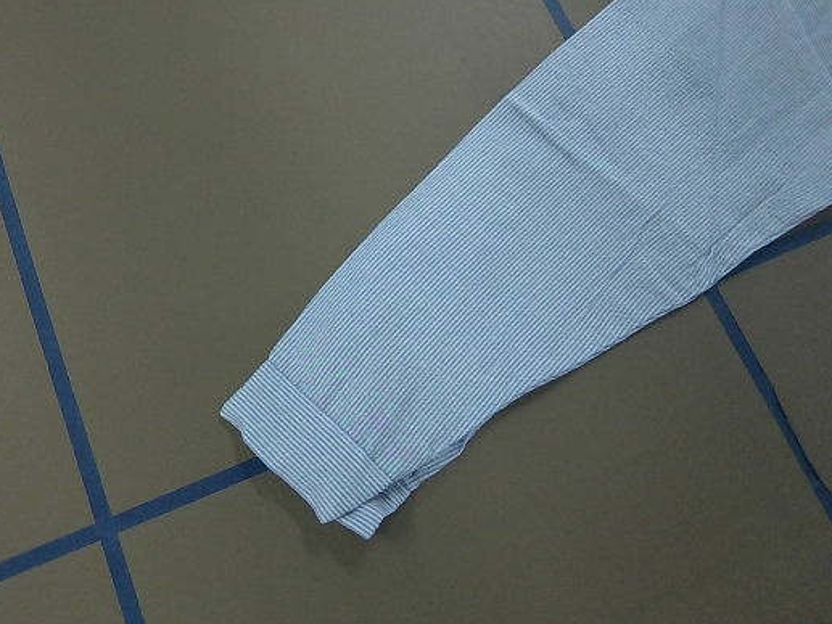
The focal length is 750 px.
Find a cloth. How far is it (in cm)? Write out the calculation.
Position in the image: (673, 137)
Edge pixels: (501, 102), (664, 313)
Apparent size = √((664 − 501)² + (313 − 102)²) = 267 px
Physical size ≈ 17.6 cm
Distance = focal length × physical size / apparent size = 750 × 17.6 / 267 = 49.4 cm
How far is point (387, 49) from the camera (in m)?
0.525
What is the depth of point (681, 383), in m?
0.465
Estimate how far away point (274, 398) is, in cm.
45.3
